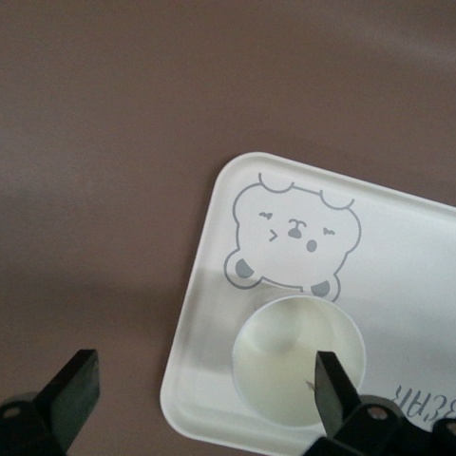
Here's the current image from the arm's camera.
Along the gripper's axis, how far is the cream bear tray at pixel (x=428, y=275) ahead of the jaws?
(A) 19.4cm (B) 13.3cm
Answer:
(B)
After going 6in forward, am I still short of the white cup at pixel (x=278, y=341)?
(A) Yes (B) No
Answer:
(B)
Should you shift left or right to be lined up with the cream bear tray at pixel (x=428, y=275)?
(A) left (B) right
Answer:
(B)
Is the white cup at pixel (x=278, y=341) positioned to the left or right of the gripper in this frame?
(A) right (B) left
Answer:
(A)
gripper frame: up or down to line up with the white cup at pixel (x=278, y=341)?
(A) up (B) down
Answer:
(B)
